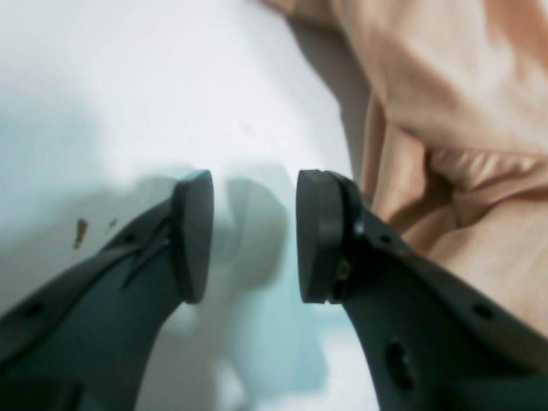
How far are point (109,218) and the shirt at (490,171) from each other? Measure in inches. Answer: They're about 5.3 inches apart.
Please report the distance between the lens and the shirt at (490,171). Measure in inches. Answer: It's about 4.2 inches away.
Quick sanity check: point (317,130) more than 3 inches out from the camera? (Y/N) Answer: Y.
Which sits in front relative to the camera, point (515,295) or point (61,26)? Answer: Should be point (515,295).
From this vantage point, how far off is point (436,205)? Measure in inches. Answer: It's 4.8 inches away.
